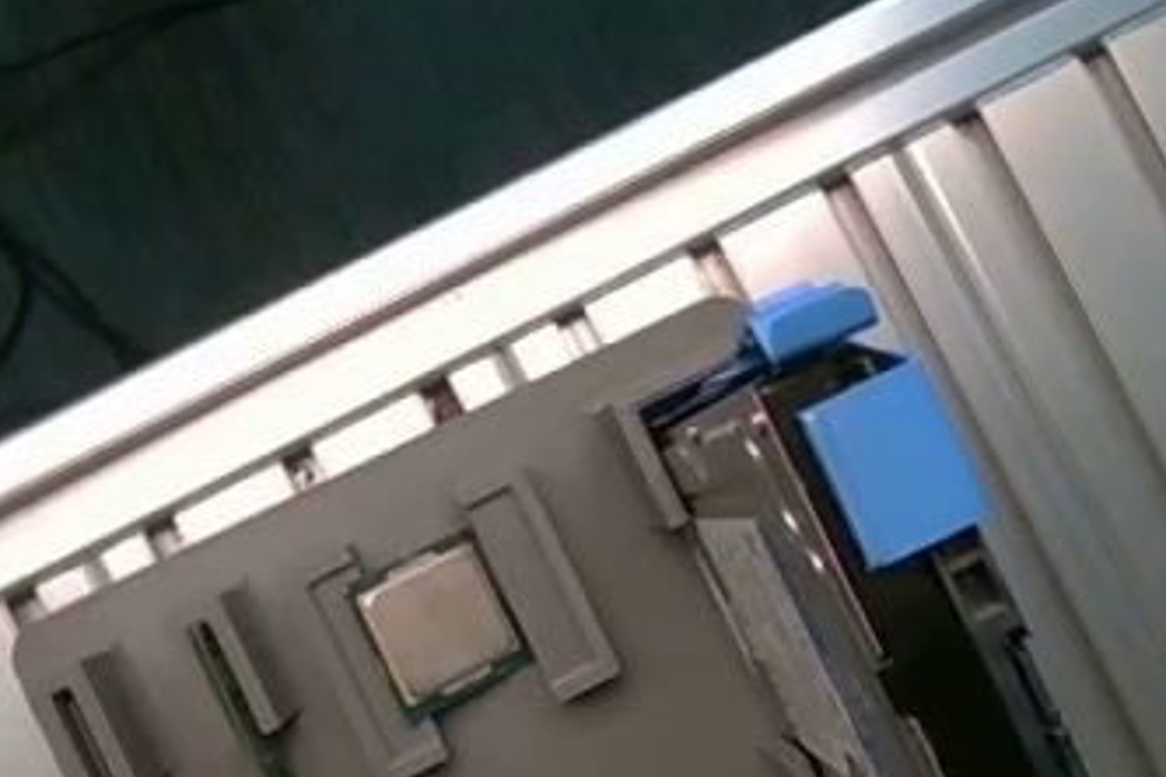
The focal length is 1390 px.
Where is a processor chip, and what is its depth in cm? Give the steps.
Pixel: (432, 617)
Opposite edges: (405, 561), (471, 692)
Apparent span = √((471 − 405)² + (692 − 561)²) = 147 px
Actual span ≈ 3.7 cm
Depth = focal length × actual span / apparent span = 1390 × 3.7 / 147 = 35.0 cm
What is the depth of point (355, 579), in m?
0.342
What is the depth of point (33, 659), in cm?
35.0
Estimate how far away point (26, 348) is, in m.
1.193
